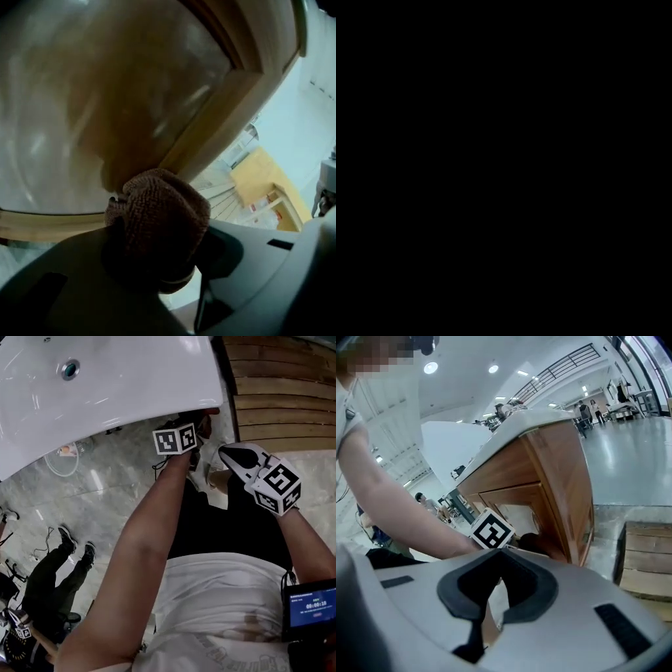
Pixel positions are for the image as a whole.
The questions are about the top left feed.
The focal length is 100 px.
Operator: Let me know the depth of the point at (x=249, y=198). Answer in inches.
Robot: 57.0 in.
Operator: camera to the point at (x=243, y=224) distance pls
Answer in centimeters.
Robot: 106.1 cm.
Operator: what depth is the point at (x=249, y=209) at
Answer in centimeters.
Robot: 128.3 cm.
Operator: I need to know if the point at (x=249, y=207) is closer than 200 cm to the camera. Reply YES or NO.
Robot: YES.
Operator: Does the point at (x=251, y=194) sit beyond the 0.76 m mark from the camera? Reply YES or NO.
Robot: YES.
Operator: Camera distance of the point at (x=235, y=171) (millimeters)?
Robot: 1741 mm.
